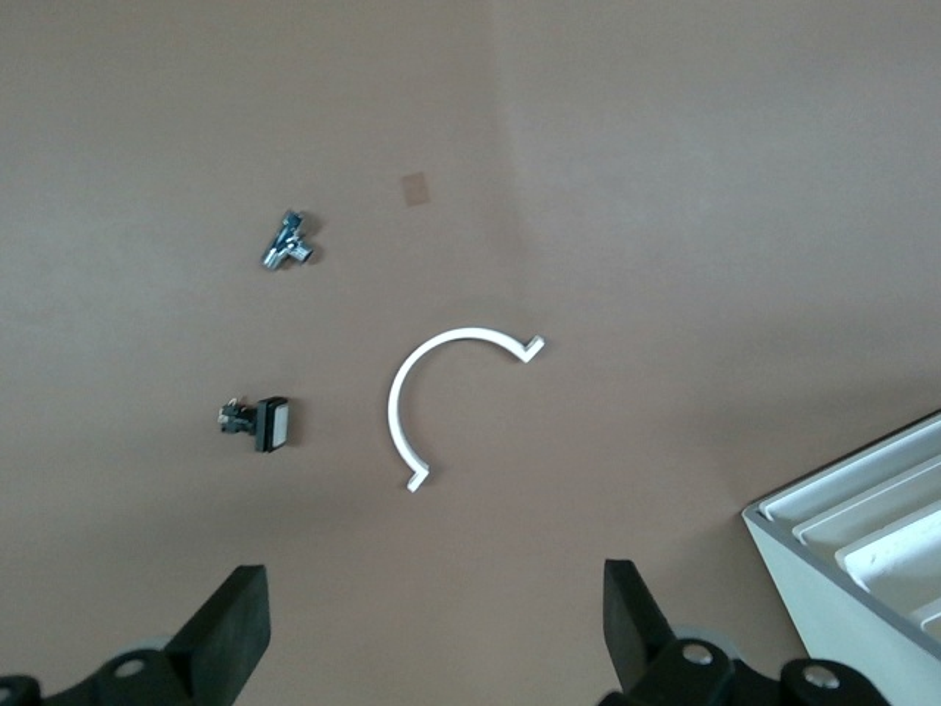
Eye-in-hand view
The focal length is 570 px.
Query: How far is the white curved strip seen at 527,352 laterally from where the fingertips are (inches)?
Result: Right 2.4 inches.
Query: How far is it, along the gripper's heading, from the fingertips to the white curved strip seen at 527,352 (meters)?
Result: 0.409 meters.
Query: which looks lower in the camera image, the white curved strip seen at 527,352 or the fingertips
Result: The fingertips.
